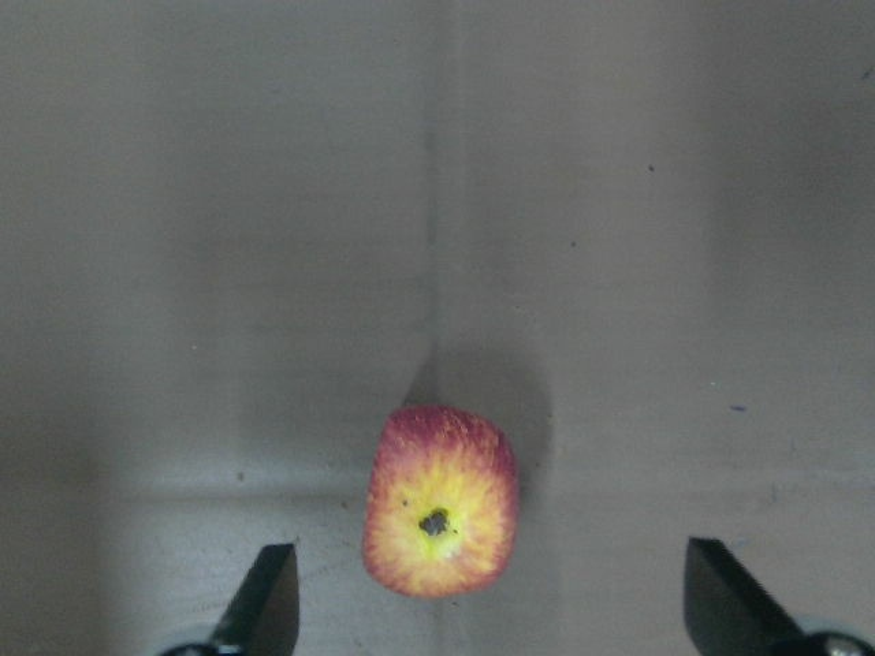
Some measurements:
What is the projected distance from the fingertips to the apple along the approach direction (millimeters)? 55 mm
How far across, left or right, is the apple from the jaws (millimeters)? left: 12 mm
